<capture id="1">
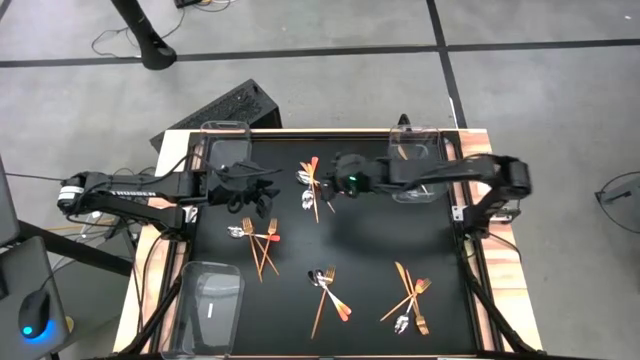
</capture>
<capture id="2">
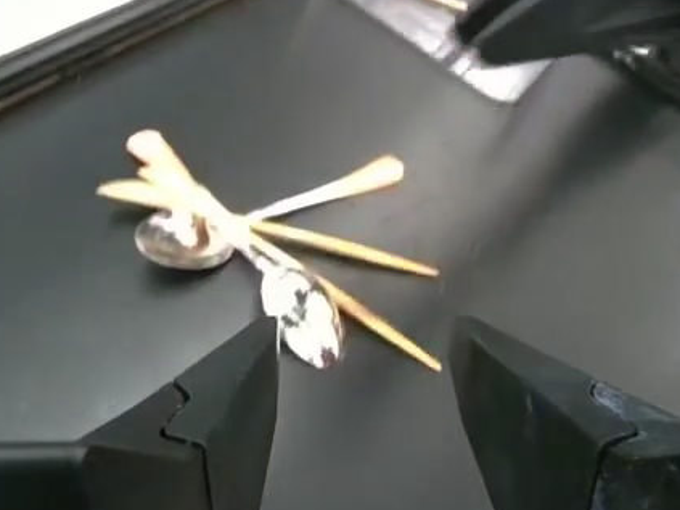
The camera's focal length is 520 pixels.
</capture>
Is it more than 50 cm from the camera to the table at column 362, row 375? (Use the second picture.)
No

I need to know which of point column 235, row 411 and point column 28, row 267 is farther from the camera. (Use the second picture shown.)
point column 28, row 267

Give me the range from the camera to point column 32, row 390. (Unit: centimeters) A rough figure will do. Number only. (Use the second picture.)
26

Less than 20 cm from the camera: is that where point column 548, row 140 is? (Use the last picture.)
No

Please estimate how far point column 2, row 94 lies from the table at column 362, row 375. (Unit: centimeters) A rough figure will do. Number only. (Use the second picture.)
30

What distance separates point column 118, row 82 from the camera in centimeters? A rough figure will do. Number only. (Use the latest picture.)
37

